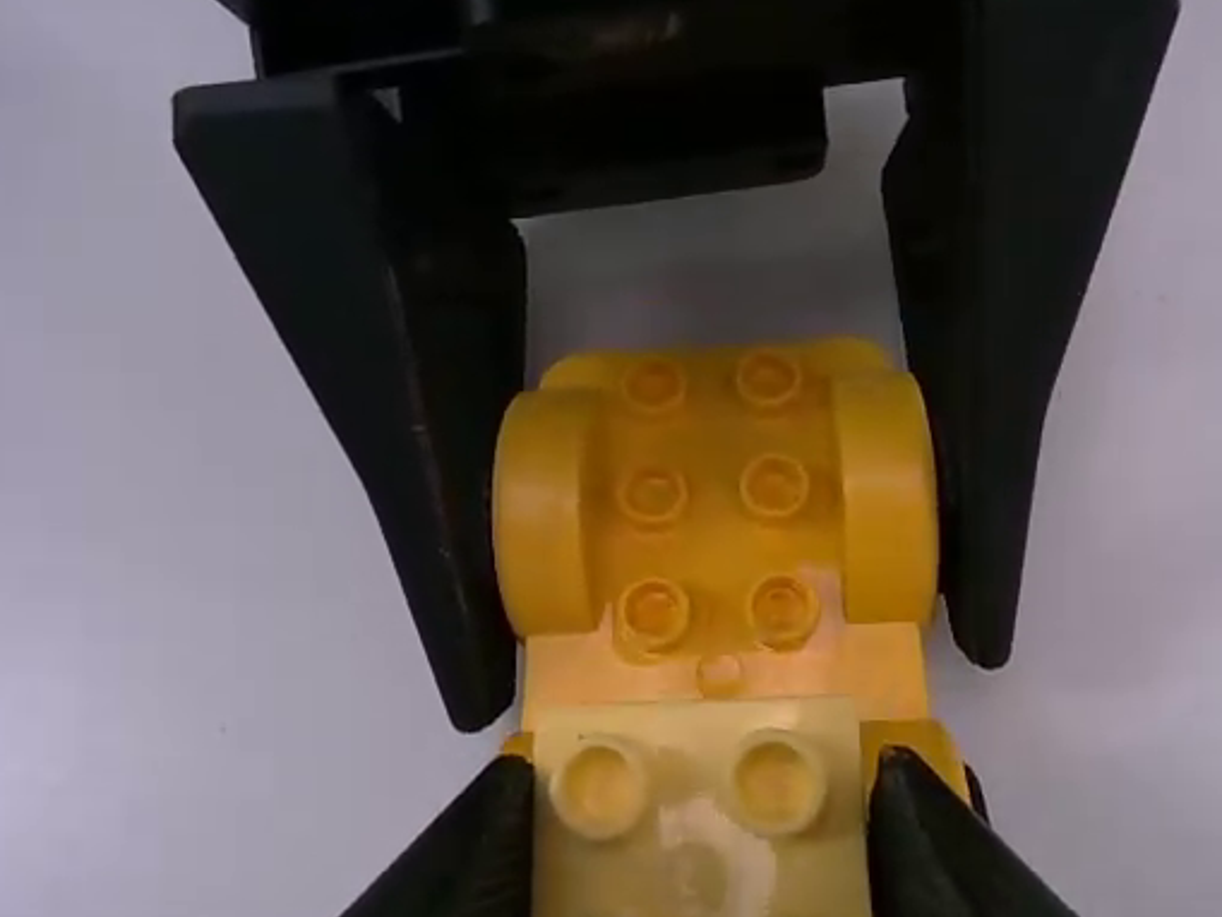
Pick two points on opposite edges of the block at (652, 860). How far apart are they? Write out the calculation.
Physical size ≈ 3.1 cm
Endpoints: (536, 860), (865, 860)
Size in pixels = 865 - 536 = 329 px
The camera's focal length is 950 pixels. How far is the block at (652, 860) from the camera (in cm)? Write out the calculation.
Distance = focal length · physical size / size in pixels = 950 · 3.1 / 329 = 9.0 cm
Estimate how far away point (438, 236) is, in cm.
10.8
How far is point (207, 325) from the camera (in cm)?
17.1
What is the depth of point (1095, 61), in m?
0.087
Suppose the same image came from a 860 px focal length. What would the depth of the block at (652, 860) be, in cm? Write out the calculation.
Distance = focal length · physical size / size in pixels = 860 · 3.1 / 329 = 8.1 cm
